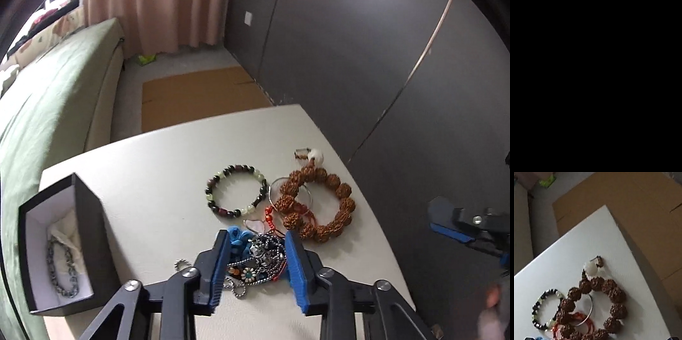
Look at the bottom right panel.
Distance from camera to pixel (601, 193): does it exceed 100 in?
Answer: No
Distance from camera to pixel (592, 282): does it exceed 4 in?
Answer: Yes
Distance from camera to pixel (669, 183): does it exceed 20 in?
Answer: Yes
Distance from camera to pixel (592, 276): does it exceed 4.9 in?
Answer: Yes
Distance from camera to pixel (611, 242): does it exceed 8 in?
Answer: Yes
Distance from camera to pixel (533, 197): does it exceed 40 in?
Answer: Yes
